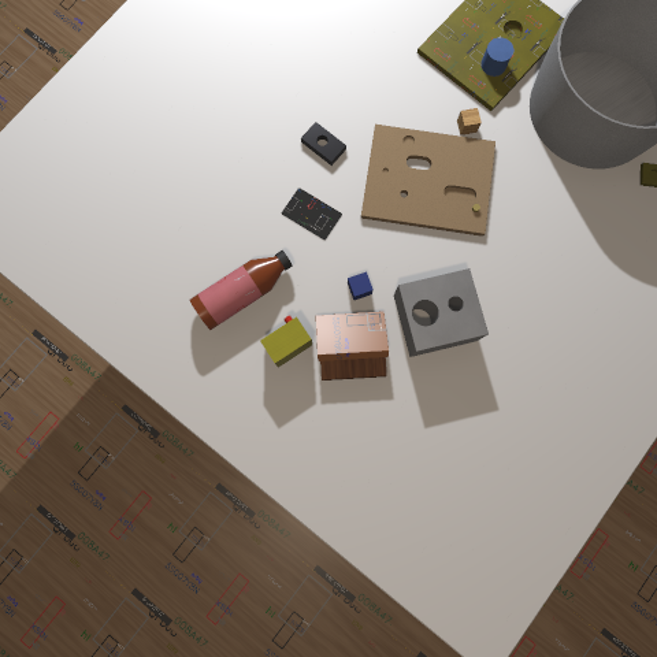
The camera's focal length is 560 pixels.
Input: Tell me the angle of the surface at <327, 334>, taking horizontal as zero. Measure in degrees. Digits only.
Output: 23
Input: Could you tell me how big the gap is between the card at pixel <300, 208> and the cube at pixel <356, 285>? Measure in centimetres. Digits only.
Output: 8.0
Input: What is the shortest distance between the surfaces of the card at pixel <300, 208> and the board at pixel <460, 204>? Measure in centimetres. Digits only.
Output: 3.0
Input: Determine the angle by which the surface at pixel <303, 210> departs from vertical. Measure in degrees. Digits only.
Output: 90
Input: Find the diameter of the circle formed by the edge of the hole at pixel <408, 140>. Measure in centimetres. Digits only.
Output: 2.0
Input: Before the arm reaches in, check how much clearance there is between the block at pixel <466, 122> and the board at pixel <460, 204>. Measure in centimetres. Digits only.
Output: 0.8
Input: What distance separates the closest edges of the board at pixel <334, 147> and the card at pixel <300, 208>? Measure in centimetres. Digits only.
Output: 6.1
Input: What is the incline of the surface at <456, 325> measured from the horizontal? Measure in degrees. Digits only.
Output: 0
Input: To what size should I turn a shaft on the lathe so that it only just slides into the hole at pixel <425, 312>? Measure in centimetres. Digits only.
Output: 4.0
